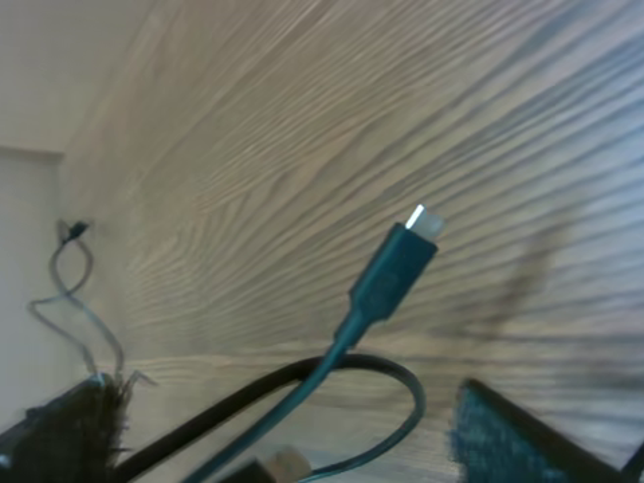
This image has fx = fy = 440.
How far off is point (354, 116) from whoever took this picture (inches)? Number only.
10.3
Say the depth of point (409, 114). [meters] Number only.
0.234
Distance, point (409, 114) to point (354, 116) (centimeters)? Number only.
4.0
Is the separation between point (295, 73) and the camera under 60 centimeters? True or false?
true
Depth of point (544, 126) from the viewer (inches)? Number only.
7.4
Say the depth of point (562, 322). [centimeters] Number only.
18.5
